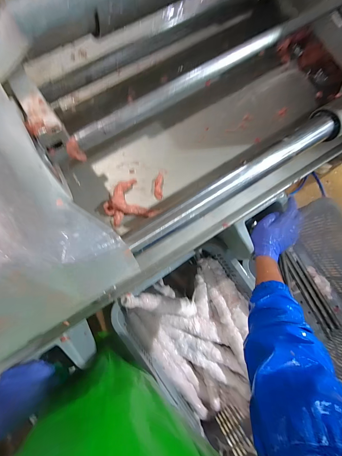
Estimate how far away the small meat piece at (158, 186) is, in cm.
48.3
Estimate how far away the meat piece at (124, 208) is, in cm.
46.0
